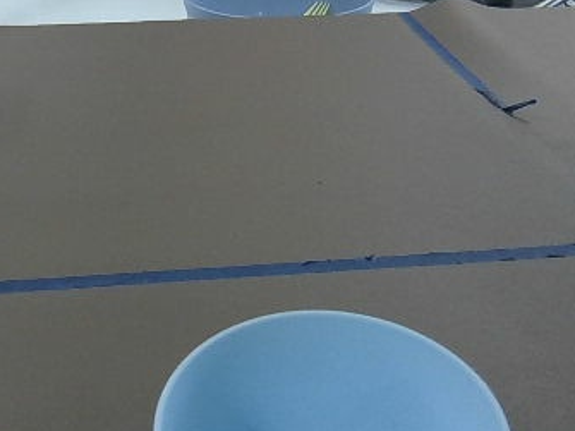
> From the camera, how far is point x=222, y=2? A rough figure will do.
853 mm
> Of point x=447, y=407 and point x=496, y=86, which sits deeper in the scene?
point x=496, y=86
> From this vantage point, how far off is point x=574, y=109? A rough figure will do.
551 mm
